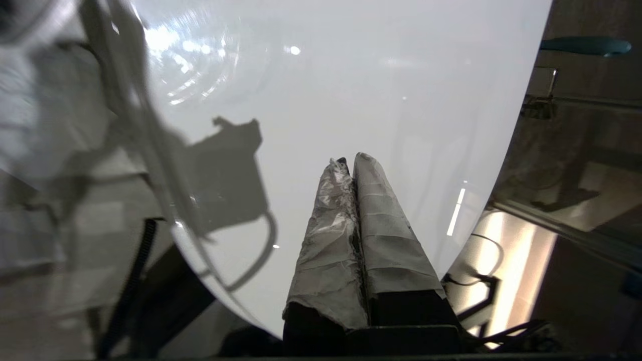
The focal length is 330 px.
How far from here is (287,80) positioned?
215mm

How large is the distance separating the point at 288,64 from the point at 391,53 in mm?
86

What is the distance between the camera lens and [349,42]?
0.223 meters

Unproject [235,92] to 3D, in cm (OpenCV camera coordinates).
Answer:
(-5.4, -6.1, 20.7)

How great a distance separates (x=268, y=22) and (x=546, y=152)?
723 mm

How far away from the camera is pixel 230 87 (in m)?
0.206

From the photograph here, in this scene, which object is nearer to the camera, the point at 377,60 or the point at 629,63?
the point at 377,60

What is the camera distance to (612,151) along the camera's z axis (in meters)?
0.582

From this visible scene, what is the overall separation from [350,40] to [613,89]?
20.57 inches

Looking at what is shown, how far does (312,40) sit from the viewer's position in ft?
0.691

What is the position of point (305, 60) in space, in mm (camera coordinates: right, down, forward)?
(-10, -84, 214)

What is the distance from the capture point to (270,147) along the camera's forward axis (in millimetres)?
230

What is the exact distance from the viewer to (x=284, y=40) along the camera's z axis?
0.206 metres

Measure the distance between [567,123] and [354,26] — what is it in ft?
1.881

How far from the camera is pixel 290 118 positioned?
224 millimetres

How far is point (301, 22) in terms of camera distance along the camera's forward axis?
8.02 inches

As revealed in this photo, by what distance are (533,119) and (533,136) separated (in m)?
0.056

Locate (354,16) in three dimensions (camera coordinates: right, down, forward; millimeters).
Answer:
(24, -117, 220)

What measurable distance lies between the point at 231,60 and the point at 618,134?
66.1 cm
